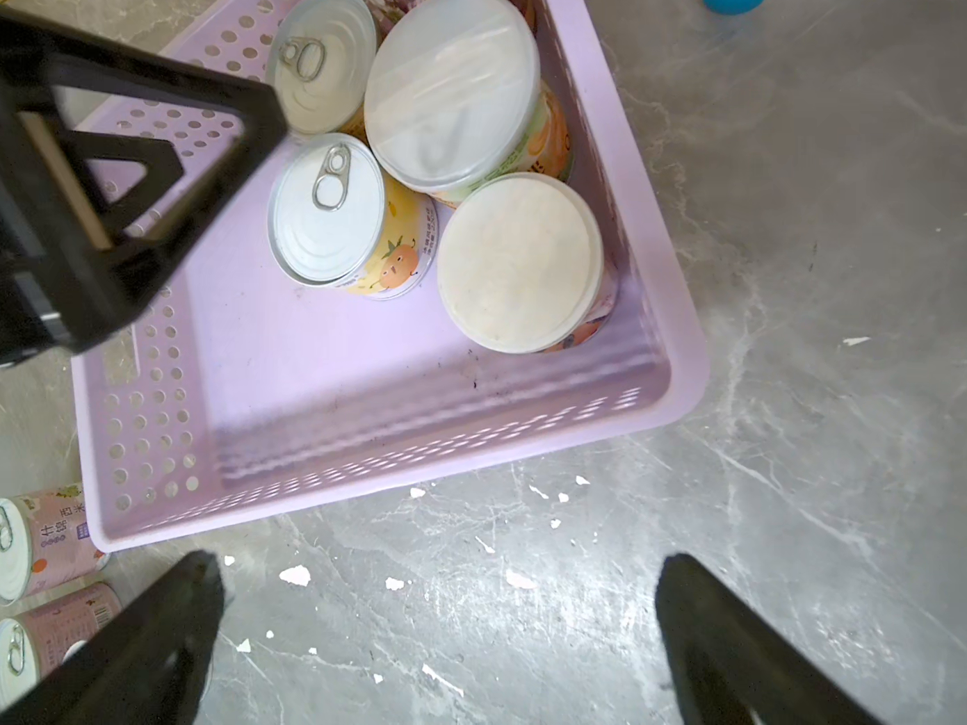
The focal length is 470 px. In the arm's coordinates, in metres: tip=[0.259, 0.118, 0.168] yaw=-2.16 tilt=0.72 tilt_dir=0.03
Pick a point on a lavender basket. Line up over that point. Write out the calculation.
Lavender basket: pixel (397, 410)
Going straight down, the gripper lands at: (575, 449)
Error right in the picture ≈ -0.104 m
Error up in the picture ≈ 0.013 m
Picture right, in the arm's axes = (cos(yaw), sin(yaw)) = (cos(-2.16), sin(-2.16)) = (-0.556, -0.831)
Picture up, in the arm's axes = (-sin(yaw), cos(yaw)) = (0.831, -0.556)
Move = error right · picture right + error up · picture up = -0.104 · (-0.556, -0.831) + 0.013 · (0.831, -0.556) = (0.069, 0.079) m
New position = tip + move = (0.259, 0.118) + (0.069, 0.079) = (0.328, 0.197) m
Distance to move = √(0.069² + 0.079²) = 0.105 m
Already lined up (within 0.02 m)? 0.105 ≥ 0.02, so no
